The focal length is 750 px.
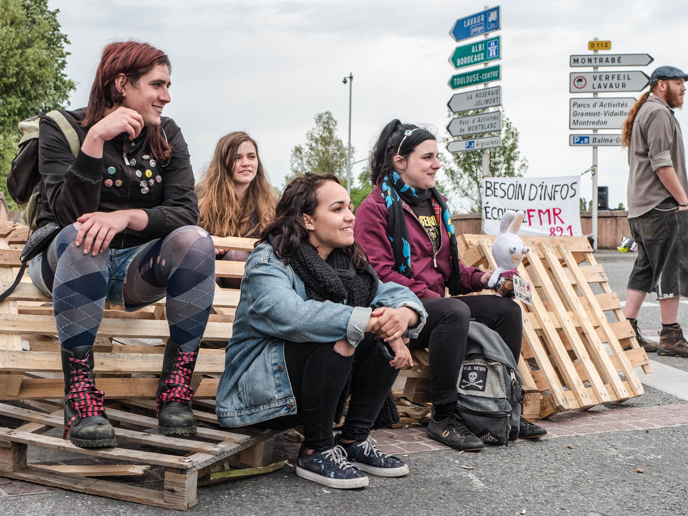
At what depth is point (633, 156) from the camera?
6220mm

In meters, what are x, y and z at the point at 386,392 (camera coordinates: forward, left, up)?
(3.18, -0.18, -0.57)

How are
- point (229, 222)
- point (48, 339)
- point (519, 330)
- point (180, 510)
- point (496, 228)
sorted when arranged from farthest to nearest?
point (496, 228), point (229, 222), point (519, 330), point (48, 339), point (180, 510)

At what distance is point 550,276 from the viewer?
4847mm

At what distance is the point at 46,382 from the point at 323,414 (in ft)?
3.72

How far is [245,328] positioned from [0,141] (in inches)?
1037

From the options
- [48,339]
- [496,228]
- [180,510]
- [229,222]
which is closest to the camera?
[180,510]

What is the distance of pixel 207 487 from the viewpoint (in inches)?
115

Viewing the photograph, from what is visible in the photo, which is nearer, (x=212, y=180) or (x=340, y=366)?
(x=340, y=366)

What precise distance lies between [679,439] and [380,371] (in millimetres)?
1839

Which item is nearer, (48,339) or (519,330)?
(48,339)

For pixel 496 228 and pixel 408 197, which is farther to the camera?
pixel 496 228

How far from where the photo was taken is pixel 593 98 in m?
17.1

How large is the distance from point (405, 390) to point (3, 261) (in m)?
2.09

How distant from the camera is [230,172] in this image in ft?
17.4

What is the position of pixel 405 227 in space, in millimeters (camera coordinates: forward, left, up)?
(3918, -322, 162)

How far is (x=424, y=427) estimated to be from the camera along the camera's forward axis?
401cm

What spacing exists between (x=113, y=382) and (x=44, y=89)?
33549 mm

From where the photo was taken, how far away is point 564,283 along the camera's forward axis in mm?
4743

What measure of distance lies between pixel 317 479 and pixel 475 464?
79 cm

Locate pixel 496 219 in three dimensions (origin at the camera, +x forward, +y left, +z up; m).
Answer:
(11.82, -2.41, 0.61)

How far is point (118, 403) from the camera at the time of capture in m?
3.65

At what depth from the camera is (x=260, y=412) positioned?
2956 mm
